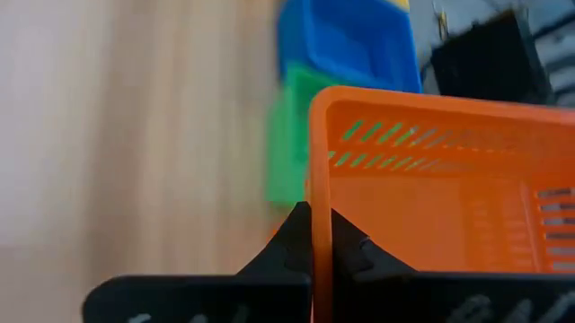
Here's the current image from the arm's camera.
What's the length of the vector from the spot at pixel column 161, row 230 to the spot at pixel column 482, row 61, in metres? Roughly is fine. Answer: About 2.00 m, straight-line.
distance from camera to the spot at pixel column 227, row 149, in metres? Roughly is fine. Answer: Approximately 0.25 m.
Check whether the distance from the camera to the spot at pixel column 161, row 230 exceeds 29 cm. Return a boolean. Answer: false
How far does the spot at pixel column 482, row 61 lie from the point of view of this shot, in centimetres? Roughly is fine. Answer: It's roughly 167 cm from the lens.
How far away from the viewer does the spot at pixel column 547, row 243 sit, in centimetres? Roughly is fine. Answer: I'd say 17 cm.
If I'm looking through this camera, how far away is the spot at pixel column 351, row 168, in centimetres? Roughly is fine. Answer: It's 15 cm away.
